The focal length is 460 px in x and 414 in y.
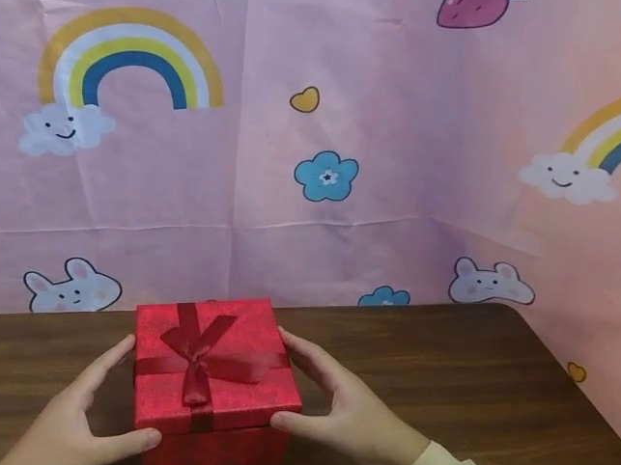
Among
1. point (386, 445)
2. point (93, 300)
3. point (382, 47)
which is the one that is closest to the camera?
point (386, 445)

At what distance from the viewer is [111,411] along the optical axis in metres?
0.482

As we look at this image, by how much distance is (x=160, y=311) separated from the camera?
0.484 meters

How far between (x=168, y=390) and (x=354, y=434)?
168 millimetres

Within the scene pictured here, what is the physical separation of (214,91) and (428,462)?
44.3 cm

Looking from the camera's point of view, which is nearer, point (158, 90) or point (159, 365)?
point (159, 365)

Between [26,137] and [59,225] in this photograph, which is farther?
[59,225]

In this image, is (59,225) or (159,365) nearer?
(159,365)

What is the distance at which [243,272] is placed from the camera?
648 mm

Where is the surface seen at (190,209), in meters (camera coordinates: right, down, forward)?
(-0.151, -0.033, 0.567)

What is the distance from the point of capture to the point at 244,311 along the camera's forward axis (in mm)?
509

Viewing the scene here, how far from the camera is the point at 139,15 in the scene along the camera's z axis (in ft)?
1.406

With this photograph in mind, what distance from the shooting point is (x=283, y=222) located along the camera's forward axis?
2.020 feet

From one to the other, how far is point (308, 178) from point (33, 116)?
0.324 meters

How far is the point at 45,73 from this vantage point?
43.5 centimetres

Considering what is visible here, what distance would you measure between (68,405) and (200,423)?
0.375 feet

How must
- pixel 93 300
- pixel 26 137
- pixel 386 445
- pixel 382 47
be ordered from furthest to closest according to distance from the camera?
pixel 93 300 → pixel 382 47 → pixel 26 137 → pixel 386 445

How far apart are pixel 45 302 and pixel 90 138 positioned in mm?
285

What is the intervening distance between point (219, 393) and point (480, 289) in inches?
20.56

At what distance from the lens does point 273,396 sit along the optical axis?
0.429 m

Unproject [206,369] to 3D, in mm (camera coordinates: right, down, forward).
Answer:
(-98, 142, 426)

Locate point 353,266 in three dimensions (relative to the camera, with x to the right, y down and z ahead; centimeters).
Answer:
(6.1, 5.6, 70.5)

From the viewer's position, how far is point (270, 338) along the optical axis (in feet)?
1.581
